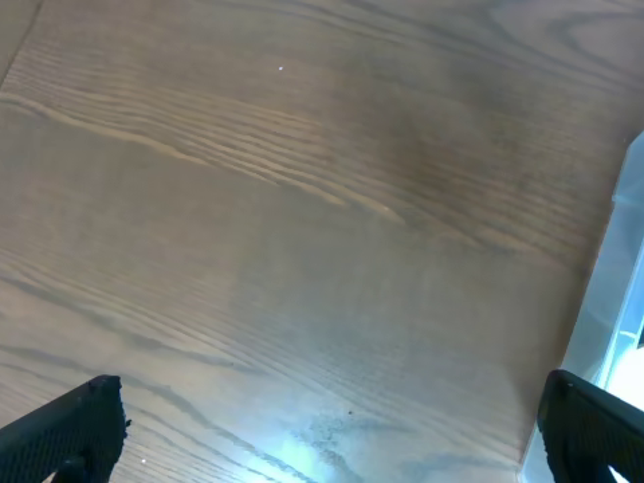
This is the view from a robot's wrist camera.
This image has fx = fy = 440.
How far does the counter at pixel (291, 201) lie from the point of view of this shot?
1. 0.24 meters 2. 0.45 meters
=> 2. 0.45 meters
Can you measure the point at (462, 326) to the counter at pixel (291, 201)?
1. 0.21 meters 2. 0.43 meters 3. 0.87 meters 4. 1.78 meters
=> 1. 0.21 meters
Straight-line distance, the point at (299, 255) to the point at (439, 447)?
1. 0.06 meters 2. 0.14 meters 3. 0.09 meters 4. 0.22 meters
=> 4. 0.22 meters
